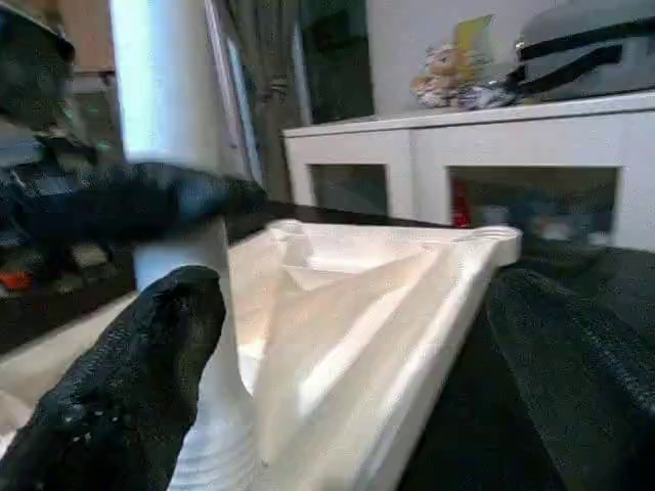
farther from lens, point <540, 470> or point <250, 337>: point <250, 337>
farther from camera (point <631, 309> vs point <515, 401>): point <631, 309>
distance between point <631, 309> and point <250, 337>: 40cm
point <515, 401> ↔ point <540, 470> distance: 6cm
